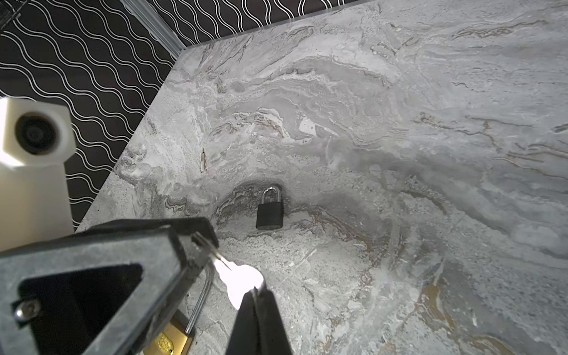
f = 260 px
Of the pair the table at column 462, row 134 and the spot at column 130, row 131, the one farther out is the spot at column 130, row 131.
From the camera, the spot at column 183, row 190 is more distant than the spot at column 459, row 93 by 0.14 m.
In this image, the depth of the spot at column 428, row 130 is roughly 0.28 m.
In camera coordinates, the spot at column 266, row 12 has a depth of 0.53 m.
